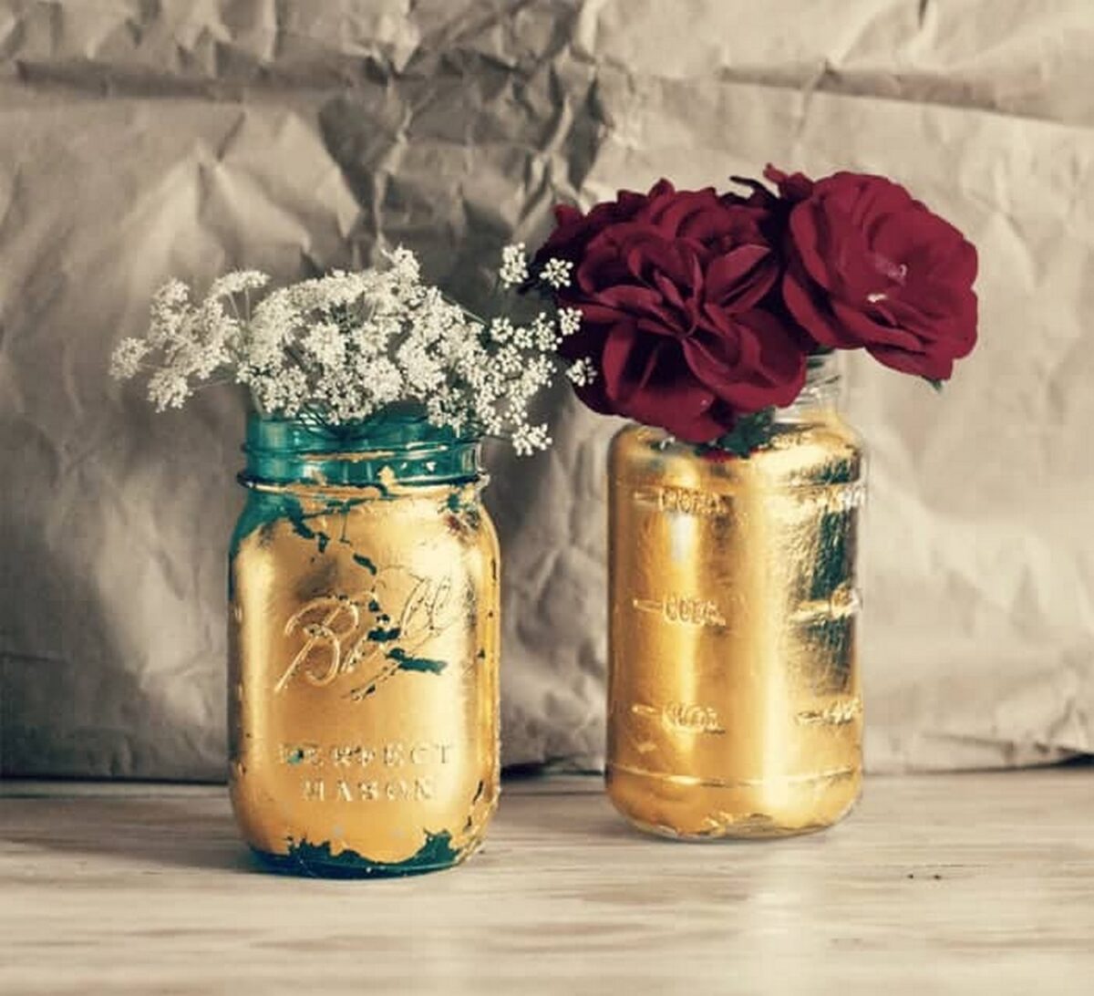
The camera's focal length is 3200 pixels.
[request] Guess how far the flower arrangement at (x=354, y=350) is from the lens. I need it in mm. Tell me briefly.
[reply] Depth: 925 millimeters.
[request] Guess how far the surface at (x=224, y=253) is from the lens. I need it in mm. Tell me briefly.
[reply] Depth: 1020 millimeters.
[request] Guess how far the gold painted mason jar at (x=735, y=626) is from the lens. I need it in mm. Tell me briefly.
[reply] Depth: 954 millimeters.
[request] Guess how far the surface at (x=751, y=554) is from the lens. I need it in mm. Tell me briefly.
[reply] Depth: 953 millimeters.
